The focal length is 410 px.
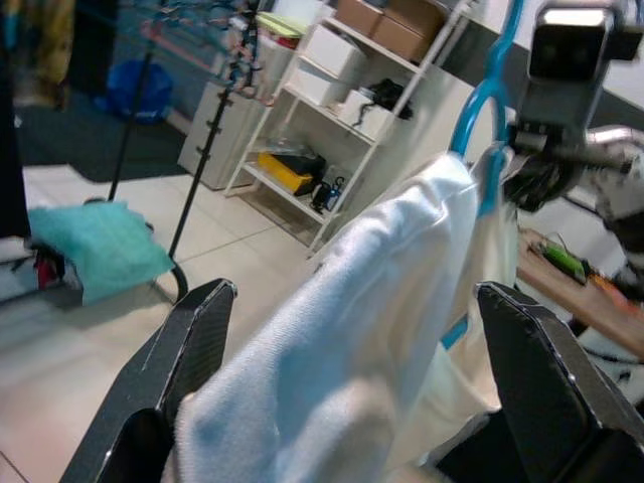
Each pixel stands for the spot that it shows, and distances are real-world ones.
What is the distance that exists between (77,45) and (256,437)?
0.883m

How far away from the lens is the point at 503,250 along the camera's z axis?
242mm

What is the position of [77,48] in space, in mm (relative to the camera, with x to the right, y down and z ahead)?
(-451, -346, 737)

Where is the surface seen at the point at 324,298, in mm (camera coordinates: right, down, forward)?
(0, 13, 92)

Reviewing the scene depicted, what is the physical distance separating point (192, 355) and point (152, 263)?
3.578ft

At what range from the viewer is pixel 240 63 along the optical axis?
3.100 ft

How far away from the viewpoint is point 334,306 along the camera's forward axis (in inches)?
3.73

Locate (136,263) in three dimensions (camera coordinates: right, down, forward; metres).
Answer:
(-0.480, 0.060, 1.028)

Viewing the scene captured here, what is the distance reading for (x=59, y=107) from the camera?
721 millimetres

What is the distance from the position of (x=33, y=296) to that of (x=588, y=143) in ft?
3.803

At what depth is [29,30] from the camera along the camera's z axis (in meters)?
0.644

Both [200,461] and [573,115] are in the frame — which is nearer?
[200,461]

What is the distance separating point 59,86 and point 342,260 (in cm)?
80.6

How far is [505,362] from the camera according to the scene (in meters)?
0.093

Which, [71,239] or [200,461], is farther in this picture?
[71,239]

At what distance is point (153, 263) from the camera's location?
3.524ft

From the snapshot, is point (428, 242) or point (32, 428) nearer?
point (428, 242)

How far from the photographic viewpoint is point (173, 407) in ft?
0.216

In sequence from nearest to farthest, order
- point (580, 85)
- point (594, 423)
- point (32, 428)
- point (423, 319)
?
point (594, 423) < point (423, 319) < point (580, 85) < point (32, 428)

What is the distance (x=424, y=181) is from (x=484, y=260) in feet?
0.347

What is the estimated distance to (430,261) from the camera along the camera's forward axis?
13.9 centimetres

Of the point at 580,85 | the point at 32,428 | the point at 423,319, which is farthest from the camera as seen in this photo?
the point at 32,428

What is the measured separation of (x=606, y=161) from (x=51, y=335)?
1098mm
